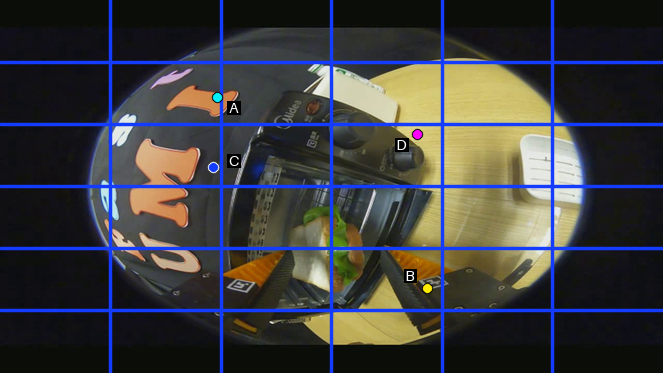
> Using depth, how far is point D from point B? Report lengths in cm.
23.0 centimetres
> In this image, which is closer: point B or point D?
point B
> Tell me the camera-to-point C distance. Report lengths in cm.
47.4 centimetres
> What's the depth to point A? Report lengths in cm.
39.6 centimetres
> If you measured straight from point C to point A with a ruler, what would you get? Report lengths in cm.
30.6 centimetres
